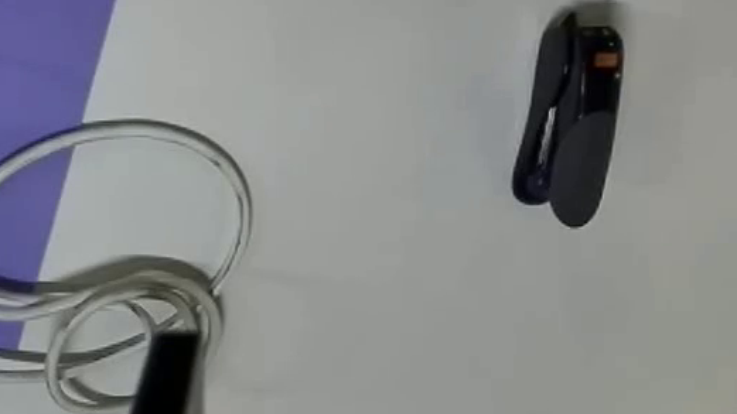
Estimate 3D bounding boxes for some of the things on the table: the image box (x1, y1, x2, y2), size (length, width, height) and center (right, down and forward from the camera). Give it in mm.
- black stapler: [512, 4, 624, 227]; [129, 37, 55]; [125, -59, 671] mm

